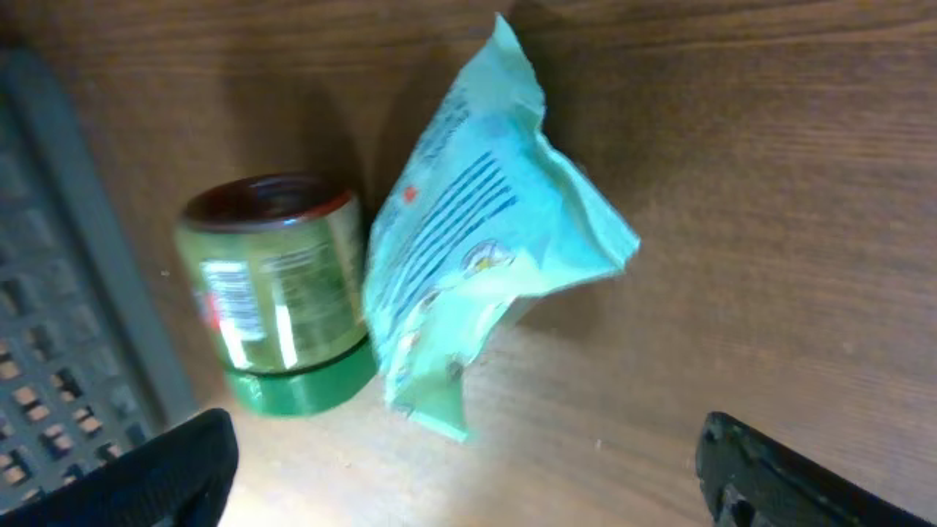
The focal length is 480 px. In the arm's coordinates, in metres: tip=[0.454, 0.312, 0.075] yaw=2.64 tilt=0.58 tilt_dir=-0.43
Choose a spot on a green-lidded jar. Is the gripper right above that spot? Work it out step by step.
Green-lidded jar: at (268, 233)
Going straight down, the gripper lands at: (602, 273)
Offset right in the image ~ -0.094 m
Offset up in the image ~ 0.013 m
Image right, in the arm's axes = (cos(yaw), sin(yaw)) = (cos(2.64), sin(2.64)) = (-0.877, 0.481)
Image up, in the arm's axes = (-sin(yaw), cos(yaw)) = (-0.481, -0.877)
Move = offset right * image right + offset up * image up = -0.094 * (-0.877, 0.481) + 0.013 * (-0.481, -0.877) = (0.076, -0.057) m
Target = tip + move = (0.454, 0.312) + (0.076, -0.057) = (0.530, 0.255) m
Length of the move = sqrt(0.076**2 + (-0.057)**2) = 0.095 m
Lined up (within 0.02 m)? 0.095 >= 0.02, so no
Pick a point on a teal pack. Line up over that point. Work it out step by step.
Teal pack: at (499, 229)
Going straight down, the gripper lands at: (602, 273)
Offset right in the image ~ -0.013 m
Offset up in the image ~ 0.028 m
Image right, in the arm's axes = (cos(yaw), sin(yaw)) = (cos(2.64), sin(2.64)) = (-0.877, 0.481)
Image up, in the arm's axes = (-sin(yaw), cos(yaw)) = (-0.481, -0.877)
Move = offset right * image right + offset up * image up = -0.013 * (-0.877, 0.481) + 0.028 * (-0.481, -0.877) = (-0.002, -0.031) m
Target = tip + move = (0.454, 0.312) + (-0.002, -0.031) = (0.452, 0.281) m
Length of the move = sqrt((-0.002)**2 + (-0.031)**2) = 0.031 m
Already lined up (within 0.02 m)? 0.031 >= 0.02, so no
